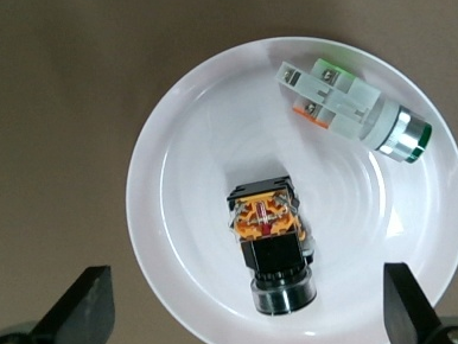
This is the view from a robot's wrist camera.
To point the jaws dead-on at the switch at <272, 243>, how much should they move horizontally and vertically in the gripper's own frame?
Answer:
The gripper should go 8mm right and 20mm down.
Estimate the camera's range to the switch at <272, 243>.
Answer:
237mm or so.
